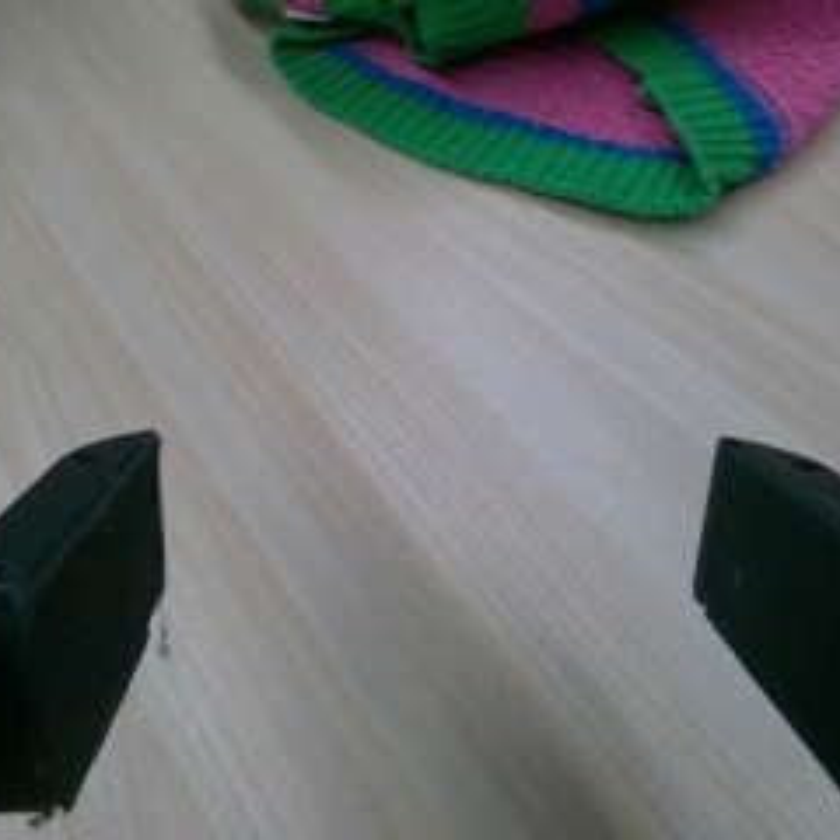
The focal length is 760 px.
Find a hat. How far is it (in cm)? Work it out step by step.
Pixel: (600, 103)
Edges: (316, 108), (834, 108)
Size in the image = 834 - 316 = 518 px
Actual size ≈ 13.4 cm
Depth = focal length × actual size / size in the image = 760 × 13.4 / 518 = 19.7 cm
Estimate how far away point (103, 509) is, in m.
0.08
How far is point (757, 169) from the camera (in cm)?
17.6
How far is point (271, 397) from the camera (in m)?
0.18
